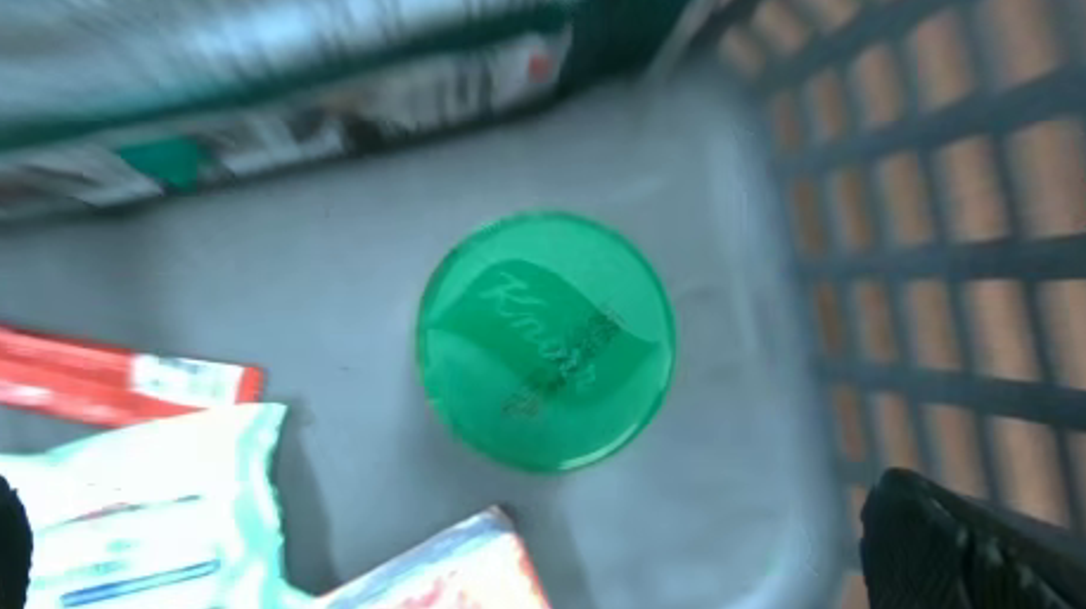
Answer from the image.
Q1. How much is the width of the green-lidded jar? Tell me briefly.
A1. 63 mm, roughly.

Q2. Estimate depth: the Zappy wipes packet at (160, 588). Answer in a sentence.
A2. The depth is 245 mm.

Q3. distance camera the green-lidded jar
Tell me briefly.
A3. 188 mm, roughly.

